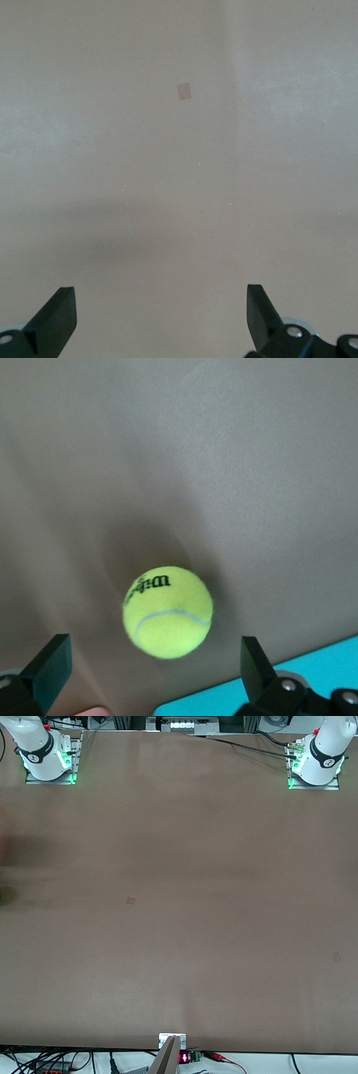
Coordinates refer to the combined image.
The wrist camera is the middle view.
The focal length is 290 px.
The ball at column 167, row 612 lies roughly 2.3 cm from the fingertips.
